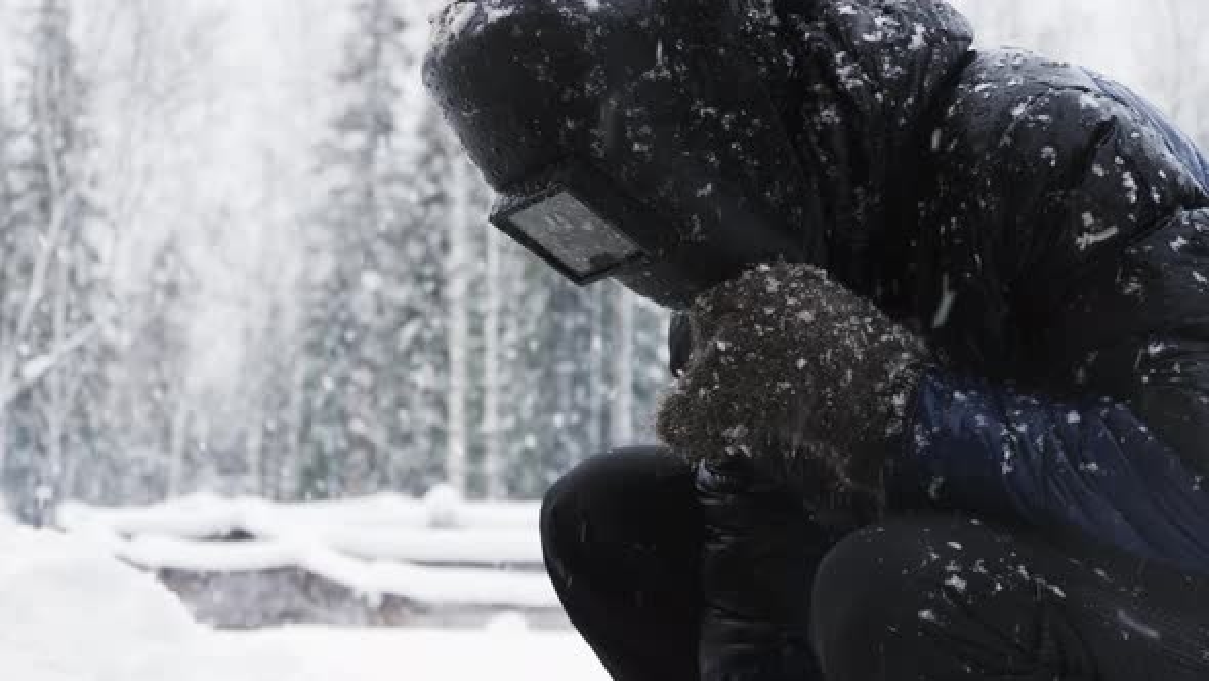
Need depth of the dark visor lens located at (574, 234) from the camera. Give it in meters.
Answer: About 1.493 meters
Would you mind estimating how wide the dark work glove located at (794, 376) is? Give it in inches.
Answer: About 5.4 inches
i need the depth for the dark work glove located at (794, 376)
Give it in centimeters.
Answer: About 138.1 centimeters
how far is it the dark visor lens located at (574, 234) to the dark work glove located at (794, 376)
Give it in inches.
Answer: About 8.7 inches
